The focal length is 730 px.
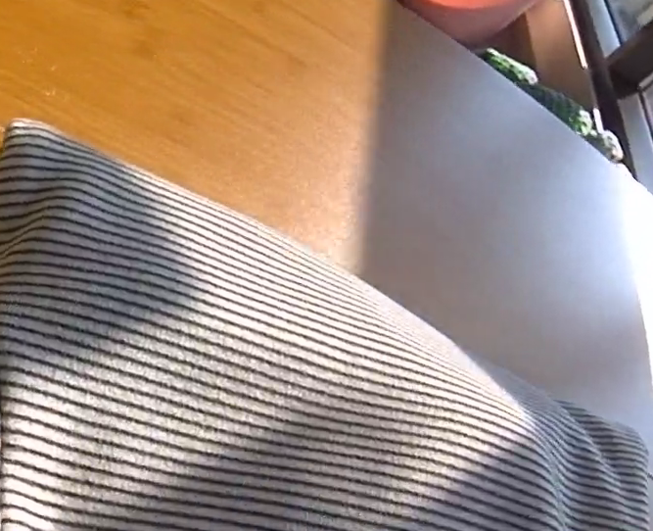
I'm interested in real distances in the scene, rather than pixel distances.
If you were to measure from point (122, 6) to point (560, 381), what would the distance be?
0.250 m

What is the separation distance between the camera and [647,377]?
37.4 cm

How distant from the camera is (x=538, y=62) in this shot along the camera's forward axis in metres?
1.449

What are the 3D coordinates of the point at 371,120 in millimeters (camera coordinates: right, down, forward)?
(21, -66, 332)

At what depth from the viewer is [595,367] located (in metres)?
0.346

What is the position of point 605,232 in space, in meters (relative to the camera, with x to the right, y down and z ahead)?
(0.166, -0.024, 0.415)

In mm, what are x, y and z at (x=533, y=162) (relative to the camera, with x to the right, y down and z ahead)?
(117, -60, 401)

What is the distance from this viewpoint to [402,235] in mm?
306

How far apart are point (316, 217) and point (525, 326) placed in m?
0.113

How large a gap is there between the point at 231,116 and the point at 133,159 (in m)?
0.052

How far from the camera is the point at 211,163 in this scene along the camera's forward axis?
26.5 cm

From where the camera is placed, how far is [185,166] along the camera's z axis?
0.258 meters

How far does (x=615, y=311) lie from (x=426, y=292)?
5.73 inches

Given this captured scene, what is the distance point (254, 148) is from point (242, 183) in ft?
0.065

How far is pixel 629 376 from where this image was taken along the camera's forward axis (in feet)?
1.189

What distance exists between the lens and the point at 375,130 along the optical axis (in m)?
0.330

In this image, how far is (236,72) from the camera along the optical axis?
0.976 feet
